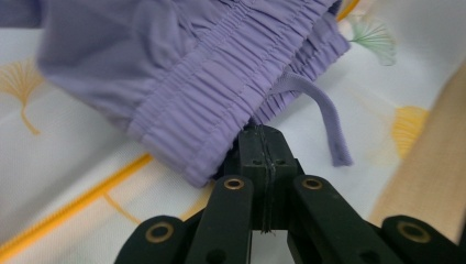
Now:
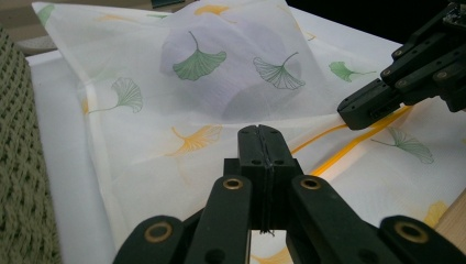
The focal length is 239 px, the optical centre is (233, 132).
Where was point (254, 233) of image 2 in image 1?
[156, 199]
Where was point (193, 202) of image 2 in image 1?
[48, 166]
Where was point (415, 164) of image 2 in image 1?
[385, 63]
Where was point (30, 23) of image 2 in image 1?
out of view
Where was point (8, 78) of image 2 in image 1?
out of view
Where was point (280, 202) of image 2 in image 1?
on the gripper
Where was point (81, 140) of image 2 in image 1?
out of view
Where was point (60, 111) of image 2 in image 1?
out of view
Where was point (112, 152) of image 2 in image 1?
out of view
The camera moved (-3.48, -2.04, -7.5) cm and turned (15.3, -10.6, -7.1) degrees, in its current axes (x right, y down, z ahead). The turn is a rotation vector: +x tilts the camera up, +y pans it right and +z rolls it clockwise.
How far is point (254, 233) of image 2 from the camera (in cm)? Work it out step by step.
Match in image 1: (156, 199)
Lens distortion: small
With the camera's turn undone = (156, 199) rotated by (-15.3, 10.6, 7.1) degrees = (185, 262)
Disparity in x = 185 - 254 = -69 px
Pixels from centre = 185 - 233 = -48 px
Depth = (focal length * move right - pixels from centre * move ahead) / disparity = (239 * (-3.48) - (-48) * (-7.5)) / (-69) = (-831.72 - 360) / (-69) = -1191.72 / (-69) = 17.3 cm
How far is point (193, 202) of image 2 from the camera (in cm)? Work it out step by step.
Match in image 1: (48, 166)
Lens distortion: small
With the camera's turn undone = (48, 166) rotated by (-15.3, 10.6, 7.1) degrees = (96, 207)
Disparity in x = 96 - 193 = -97 px
Pixels from centre = 96 - 233 = -137 px
Depth = (focal length * move right - pixels from centre * move ahead) / disparity = (239 * (-3.48) - (-137) * (-7.5)) / (-97) = (-831.72 - 1027.5) / (-97) = -1859.22 / (-97) = 19.2 cm
